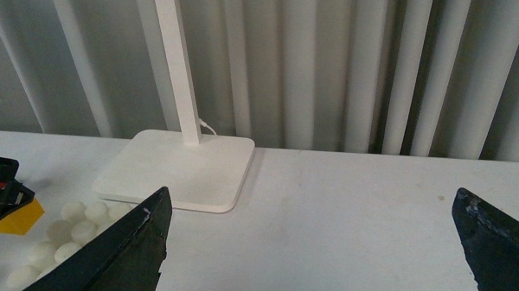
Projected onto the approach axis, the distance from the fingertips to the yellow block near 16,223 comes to 0.19 meters.
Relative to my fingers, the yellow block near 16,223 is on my left.
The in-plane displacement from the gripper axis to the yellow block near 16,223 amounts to 0.30 meters to the left and 0.22 meters down.
